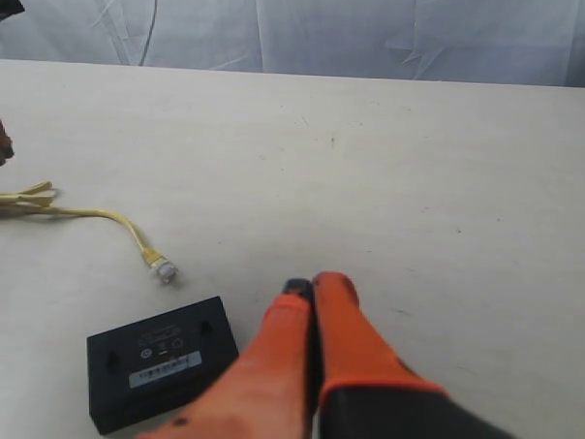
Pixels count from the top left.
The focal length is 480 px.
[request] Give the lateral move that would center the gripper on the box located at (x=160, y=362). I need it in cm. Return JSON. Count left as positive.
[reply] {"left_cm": 8.7}
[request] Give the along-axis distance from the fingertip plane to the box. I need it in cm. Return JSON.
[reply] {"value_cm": 12.8}
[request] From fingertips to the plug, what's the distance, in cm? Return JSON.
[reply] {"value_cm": 27.3}
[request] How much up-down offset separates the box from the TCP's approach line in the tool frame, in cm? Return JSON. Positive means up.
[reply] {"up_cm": -12.1}
